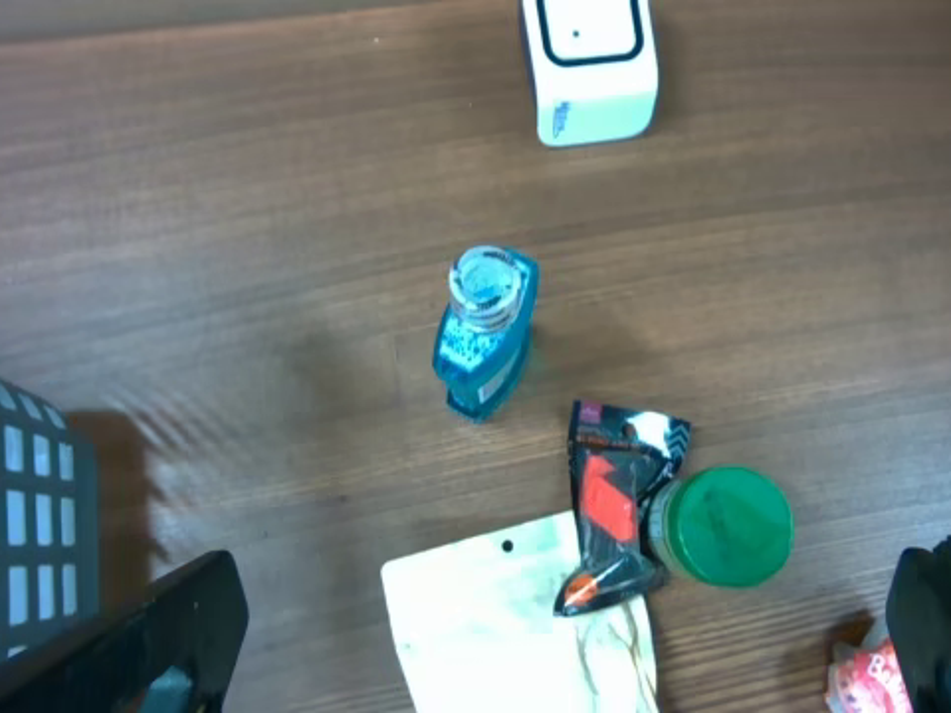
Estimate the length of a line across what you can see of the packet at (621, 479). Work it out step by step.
True size ≈ 12.5 cm
Endpoints: (601, 607), (632, 410)
Size in the image = √((632 − 601)² + (607 − 410)²) = 199 px
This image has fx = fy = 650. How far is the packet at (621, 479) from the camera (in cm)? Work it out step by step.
Distance = focal length × true size / size in the image = 650 × 12.5 / 199 = 40.8 cm
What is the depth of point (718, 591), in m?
0.421
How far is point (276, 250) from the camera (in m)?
0.459
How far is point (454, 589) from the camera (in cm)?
38.1
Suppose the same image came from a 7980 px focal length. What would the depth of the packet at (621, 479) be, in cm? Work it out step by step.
Distance = focal length × true size / size in the image = 7980 × 12.5 / 199 = 501.3 cm
